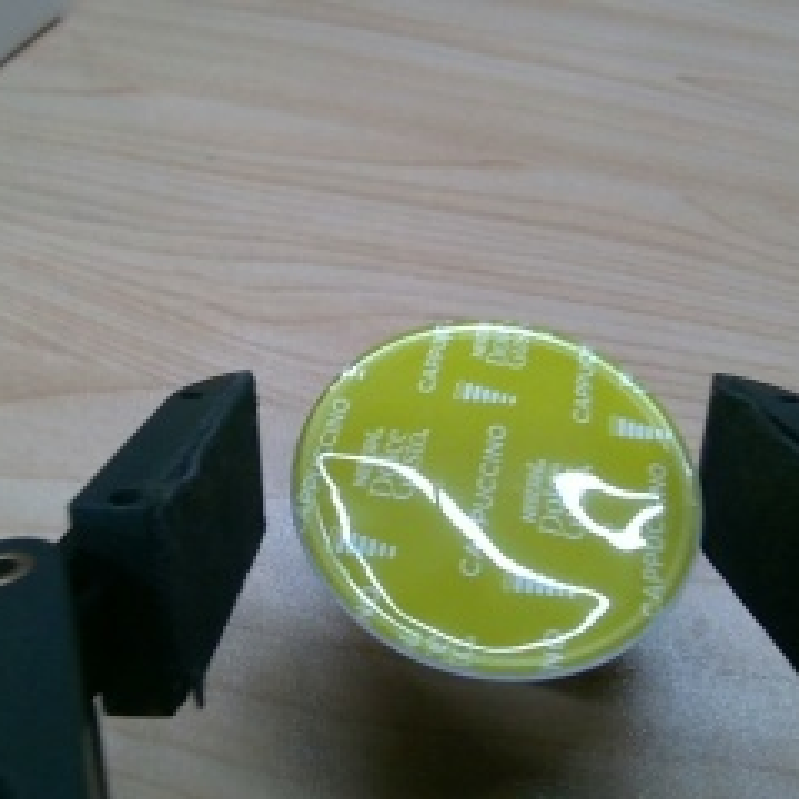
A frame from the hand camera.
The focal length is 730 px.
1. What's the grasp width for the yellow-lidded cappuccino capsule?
4.9 centimeters
